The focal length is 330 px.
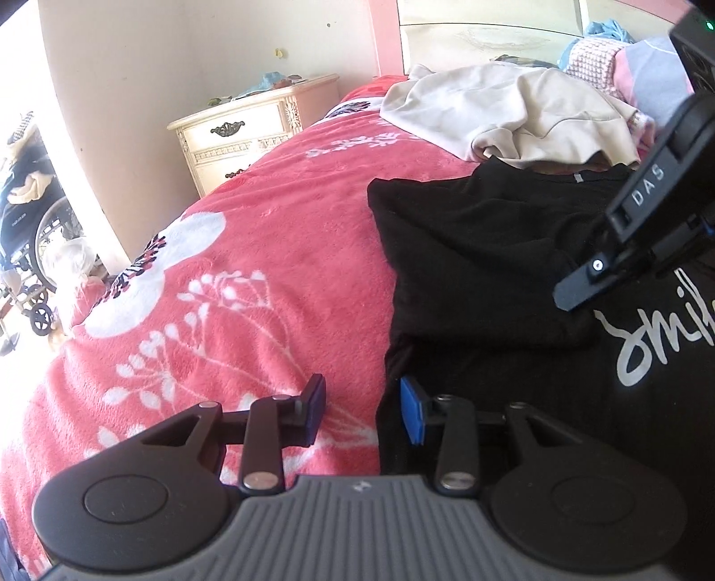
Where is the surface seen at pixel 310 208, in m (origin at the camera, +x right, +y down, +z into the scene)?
(-0.048, -0.093, 0.313)

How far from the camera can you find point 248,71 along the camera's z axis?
1.184 m

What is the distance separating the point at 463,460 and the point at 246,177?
43.4 centimetres

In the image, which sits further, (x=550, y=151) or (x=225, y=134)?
(x=225, y=134)

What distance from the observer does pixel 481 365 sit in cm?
15.7

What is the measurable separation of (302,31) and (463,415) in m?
1.497

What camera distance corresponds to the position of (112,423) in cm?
15.3

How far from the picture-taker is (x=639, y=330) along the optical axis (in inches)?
6.17

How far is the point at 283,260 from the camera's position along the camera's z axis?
0.839 feet

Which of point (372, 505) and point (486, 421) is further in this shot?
point (486, 421)

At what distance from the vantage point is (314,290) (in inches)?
8.83

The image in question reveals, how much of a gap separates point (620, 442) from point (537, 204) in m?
0.212

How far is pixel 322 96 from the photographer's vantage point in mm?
1014

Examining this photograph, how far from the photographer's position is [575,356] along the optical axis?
0.157 m

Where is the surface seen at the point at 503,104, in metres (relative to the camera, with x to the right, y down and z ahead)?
(0.227, -0.315, 0.421)

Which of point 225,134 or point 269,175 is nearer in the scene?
point 269,175

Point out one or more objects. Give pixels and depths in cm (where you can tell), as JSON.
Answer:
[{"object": "cream garment", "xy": [514, 116], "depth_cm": 38.0}, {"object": "cream nightstand", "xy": [250, 130], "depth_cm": 96.9}, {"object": "black T-shirt", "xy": [469, 250], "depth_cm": 21.0}, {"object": "wheelchair", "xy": [31, 215]}, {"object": "pink floral blanket", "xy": [232, 277], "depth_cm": 24.5}]

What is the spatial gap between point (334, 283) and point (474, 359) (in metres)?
0.111
